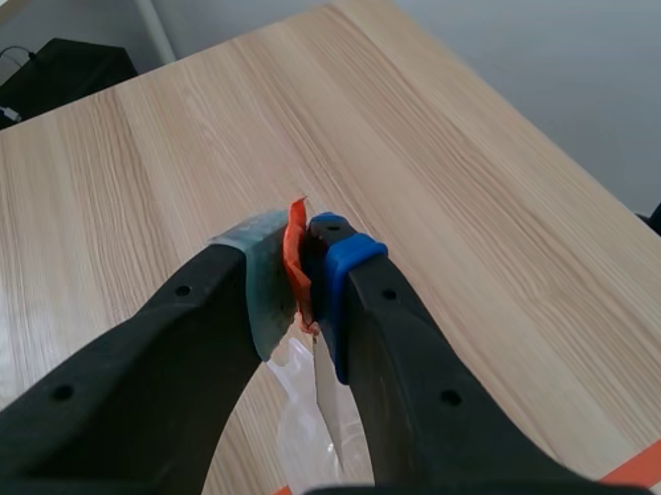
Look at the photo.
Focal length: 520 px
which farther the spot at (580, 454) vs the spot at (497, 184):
spot at (497, 184)
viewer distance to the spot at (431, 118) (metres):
0.571
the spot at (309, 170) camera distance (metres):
0.557
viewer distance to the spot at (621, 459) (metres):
0.366
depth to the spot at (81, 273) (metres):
0.529
